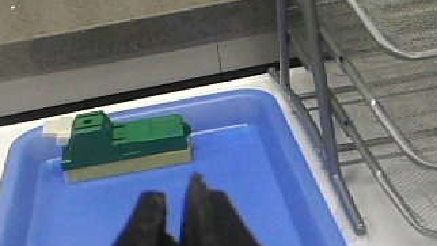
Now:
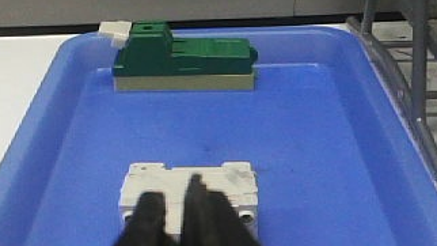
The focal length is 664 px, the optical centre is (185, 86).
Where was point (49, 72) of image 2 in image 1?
[4, 175]
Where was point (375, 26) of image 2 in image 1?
[292, 73]
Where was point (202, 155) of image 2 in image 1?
hidden
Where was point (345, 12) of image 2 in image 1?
[266, 62]
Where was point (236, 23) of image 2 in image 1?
[170, 88]
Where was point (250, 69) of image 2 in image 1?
[185, 144]
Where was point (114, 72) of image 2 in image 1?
[63, 167]
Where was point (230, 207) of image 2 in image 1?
on the gripper
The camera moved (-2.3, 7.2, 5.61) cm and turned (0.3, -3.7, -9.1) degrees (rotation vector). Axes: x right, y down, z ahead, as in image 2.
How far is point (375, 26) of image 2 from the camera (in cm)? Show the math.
Match in image 1: (292, 73)
Lens distortion: small
Without the rotation = (292, 73) rotated by (-0.3, 3.7, 9.1) degrees = (337, 97)
Parallax in y = 97 - 26 = 71 px
Pixels from centre = 97 - 86 = 11 px
Depth = (focal length · move down - pixels from centre · move ahead) / parallax = (664 · 7.2 - 11 · 5.61) / 71 = (4780.8 - 61.71) / 71 = 4719.09 / 71 = 66.5 cm
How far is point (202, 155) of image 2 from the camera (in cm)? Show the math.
Match in image 1: hidden, so can't triangulate
Depth ≈ 47.1 cm
